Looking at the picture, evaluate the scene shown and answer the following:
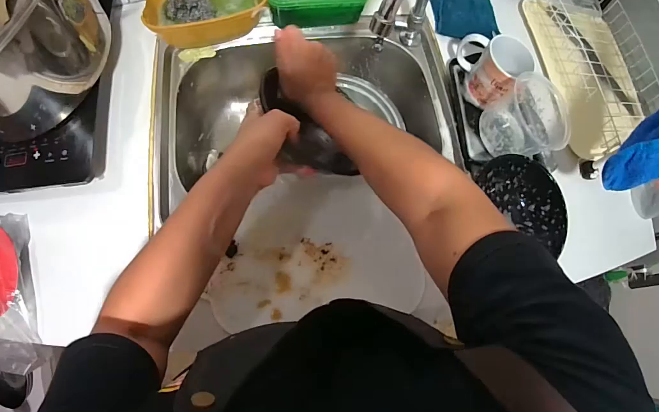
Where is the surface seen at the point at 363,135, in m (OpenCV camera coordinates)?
(0.036, -0.073, 0.405)

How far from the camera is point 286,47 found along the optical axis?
44.7 centimetres

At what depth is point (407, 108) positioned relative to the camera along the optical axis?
65.2 centimetres

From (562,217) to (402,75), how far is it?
1.149 ft

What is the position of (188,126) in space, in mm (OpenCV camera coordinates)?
(-241, -135, 631)

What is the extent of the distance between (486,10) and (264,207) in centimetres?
53.8

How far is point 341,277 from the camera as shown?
1.648 ft

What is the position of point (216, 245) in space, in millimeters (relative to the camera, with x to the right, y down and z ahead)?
(-109, 39, 368)

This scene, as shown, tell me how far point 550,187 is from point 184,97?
585mm

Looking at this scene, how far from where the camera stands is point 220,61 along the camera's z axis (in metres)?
0.609

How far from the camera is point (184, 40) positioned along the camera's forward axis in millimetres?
557

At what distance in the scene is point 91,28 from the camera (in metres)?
0.452

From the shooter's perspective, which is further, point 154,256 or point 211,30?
point 211,30

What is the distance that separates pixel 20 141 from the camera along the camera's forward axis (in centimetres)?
44.2

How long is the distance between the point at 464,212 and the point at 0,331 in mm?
626

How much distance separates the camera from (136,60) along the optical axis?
54.3 centimetres

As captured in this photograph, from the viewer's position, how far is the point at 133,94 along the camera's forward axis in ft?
1.741

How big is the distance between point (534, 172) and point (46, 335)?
0.746 metres

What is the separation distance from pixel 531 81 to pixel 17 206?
31.89 inches
